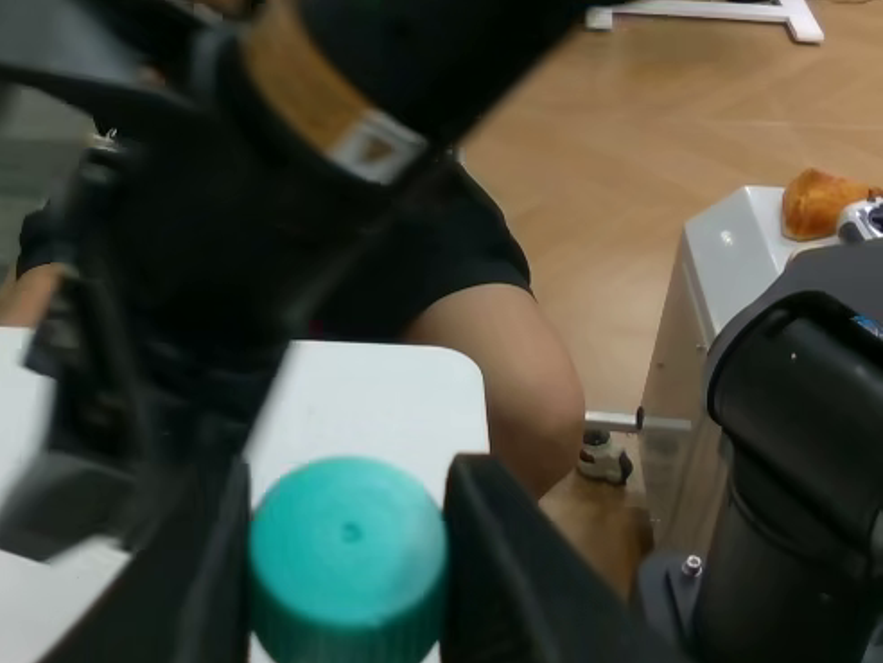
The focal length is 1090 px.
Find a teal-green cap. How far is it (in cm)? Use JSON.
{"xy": [347, 536], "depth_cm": 10.8}
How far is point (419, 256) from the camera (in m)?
1.065
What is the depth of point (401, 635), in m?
0.103
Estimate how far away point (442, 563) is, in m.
0.107
